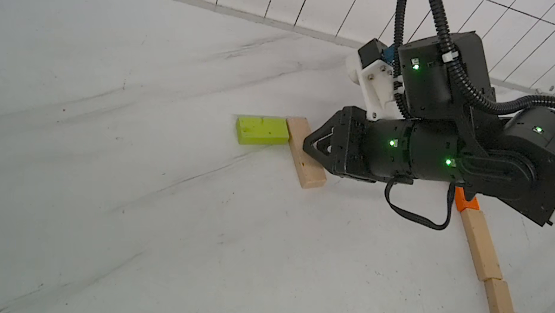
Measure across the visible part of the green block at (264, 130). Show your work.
Real span ≈ 6.2 cm
Endpoints: (236, 130), (288, 130)
Span in pixels = 288 − 236 = 52 px
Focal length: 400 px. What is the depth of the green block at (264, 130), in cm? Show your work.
Distance from the camera = focal length × real span / span in pixels = 400 × 6.2 / 52 = 47.7 cm
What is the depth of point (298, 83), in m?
0.567
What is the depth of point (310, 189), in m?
0.479
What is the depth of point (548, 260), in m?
0.582
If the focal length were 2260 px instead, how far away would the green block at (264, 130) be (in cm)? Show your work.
Distance from the camera = focal length × real span / span in pixels = 2260 × 6.2 / 52 = 269.5 cm
